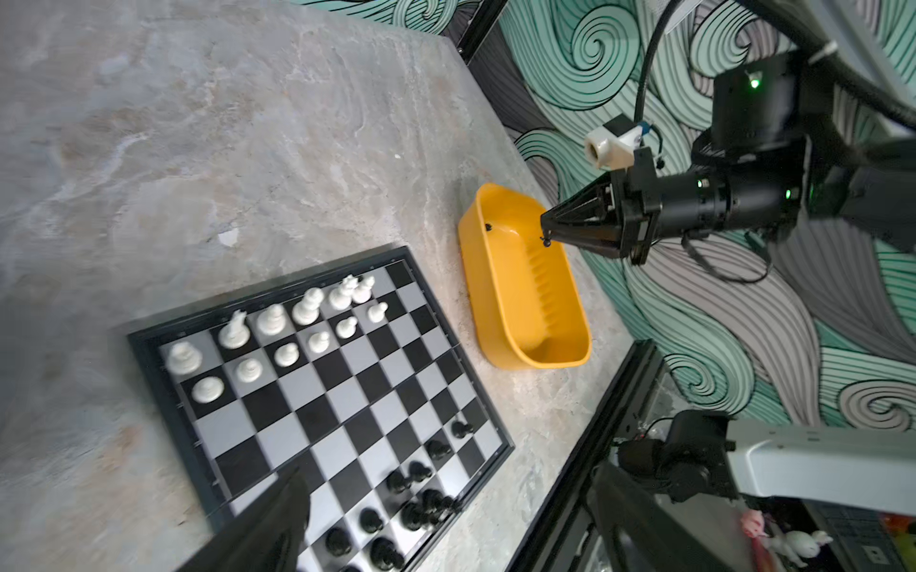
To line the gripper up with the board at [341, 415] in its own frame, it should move 9.0 centimeters to the left and 12.1 centimeters down.
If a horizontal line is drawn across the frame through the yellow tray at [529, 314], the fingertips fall below it.
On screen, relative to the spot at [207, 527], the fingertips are higher.
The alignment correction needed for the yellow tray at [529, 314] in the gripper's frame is 12.5 centimeters to the right and 15.8 centimeters down.
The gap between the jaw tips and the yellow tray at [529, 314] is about 41.2 centimeters.
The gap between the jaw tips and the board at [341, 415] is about 20.5 centimeters.
